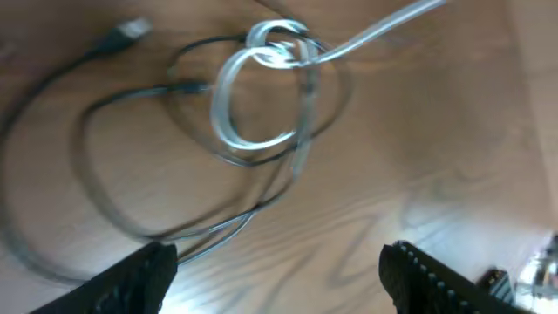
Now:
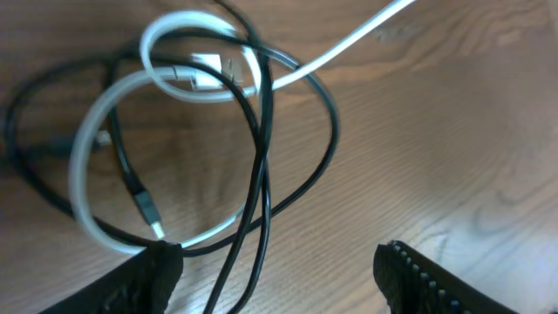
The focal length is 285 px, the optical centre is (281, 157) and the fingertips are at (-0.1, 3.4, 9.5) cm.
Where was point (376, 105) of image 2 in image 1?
[371, 92]
